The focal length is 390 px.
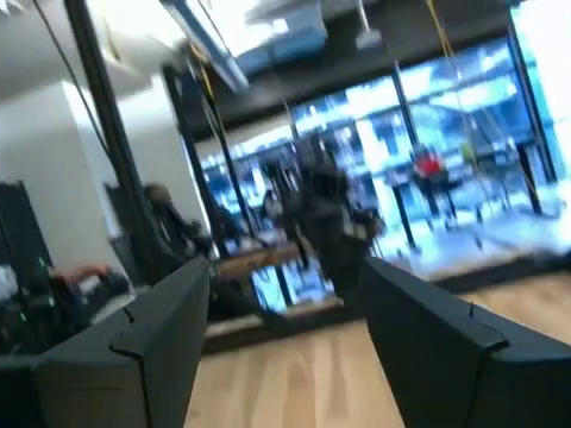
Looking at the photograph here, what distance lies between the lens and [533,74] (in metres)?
3.811

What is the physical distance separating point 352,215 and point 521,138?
13.218 feet

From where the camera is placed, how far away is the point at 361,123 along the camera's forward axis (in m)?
3.985

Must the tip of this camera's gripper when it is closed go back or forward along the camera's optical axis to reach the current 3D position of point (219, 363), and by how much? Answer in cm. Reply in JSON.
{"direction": "forward", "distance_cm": 60.5}

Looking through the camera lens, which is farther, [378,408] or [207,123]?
[207,123]

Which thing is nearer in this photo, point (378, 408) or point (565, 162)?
point (378, 408)

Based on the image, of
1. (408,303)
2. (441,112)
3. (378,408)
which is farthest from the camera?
(441,112)

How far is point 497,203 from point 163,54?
11.697 ft

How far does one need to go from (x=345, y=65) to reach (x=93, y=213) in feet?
9.455

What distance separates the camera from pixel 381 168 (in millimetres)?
4017

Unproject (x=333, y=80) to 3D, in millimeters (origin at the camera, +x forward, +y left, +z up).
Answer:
(3973, -482, 1359)

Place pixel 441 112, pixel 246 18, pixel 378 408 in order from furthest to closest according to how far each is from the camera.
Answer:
pixel 441 112
pixel 246 18
pixel 378 408

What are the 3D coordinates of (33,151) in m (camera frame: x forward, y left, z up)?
(3.522, 2.413, 0.599)

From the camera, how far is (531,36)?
377.1 cm

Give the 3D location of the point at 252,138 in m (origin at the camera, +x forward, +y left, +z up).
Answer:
(4.057, 0.350, 0.793)

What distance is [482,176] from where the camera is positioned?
12.840 feet

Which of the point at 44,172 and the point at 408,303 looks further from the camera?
the point at 44,172

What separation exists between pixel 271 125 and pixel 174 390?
160.66 inches

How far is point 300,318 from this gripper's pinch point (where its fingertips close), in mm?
675

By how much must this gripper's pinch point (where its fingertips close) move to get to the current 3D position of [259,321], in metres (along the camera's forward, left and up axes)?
(0.700, 0.057, -0.207)

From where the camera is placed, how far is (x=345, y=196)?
22.71 inches

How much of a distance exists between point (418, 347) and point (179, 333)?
0.047 metres

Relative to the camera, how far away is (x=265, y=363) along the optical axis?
2.169 ft

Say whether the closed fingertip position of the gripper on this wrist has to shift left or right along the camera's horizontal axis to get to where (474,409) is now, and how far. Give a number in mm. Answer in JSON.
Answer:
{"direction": "right", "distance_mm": 28}

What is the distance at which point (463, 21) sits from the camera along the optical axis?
12.610 ft

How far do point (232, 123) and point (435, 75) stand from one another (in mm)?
2078

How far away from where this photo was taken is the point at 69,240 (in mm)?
3538
